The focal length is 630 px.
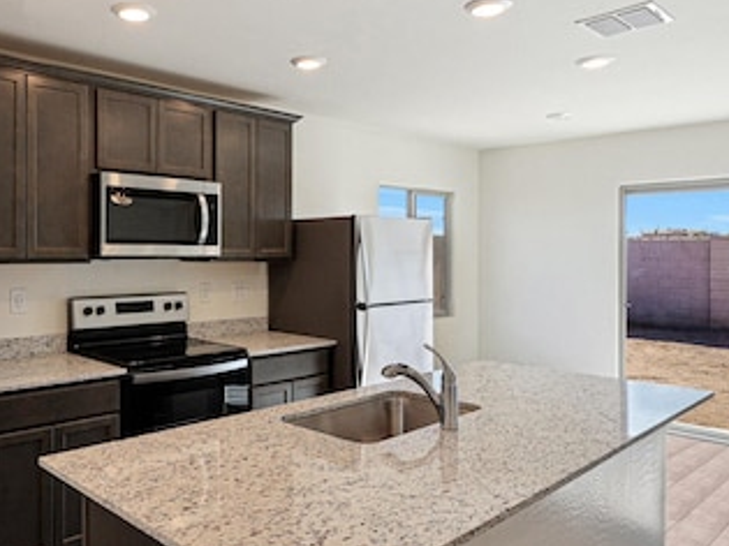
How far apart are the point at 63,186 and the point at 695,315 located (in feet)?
15.9

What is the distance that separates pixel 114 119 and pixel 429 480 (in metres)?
2.44

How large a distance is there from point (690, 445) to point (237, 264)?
11.9 ft

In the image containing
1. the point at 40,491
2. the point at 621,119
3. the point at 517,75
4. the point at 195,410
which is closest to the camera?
the point at 40,491

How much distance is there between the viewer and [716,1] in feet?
9.02

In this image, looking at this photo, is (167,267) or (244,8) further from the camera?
(167,267)

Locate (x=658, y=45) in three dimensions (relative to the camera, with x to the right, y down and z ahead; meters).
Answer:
(1.35, -1.09, 3.29)

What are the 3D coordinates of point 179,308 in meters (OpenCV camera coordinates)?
(-1.16, 0.22, 3.76)

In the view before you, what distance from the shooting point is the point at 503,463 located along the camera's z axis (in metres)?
1.73

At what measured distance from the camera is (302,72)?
3538 mm

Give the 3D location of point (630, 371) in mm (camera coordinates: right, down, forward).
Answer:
(2127, 808, 5780)

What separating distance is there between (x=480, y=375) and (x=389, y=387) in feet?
1.72

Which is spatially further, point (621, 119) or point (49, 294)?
point (621, 119)

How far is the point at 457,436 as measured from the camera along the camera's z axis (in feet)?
6.42

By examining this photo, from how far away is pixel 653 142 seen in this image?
549 centimetres

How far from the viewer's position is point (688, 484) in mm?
4349

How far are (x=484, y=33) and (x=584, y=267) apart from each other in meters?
3.31

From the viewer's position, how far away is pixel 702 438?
542 centimetres

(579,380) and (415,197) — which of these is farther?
(415,197)

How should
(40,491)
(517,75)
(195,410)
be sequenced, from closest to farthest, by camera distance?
(40,491)
(195,410)
(517,75)

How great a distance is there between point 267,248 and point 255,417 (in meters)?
2.09

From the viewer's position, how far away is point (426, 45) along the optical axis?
3144 millimetres

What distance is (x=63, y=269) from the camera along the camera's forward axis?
320 cm
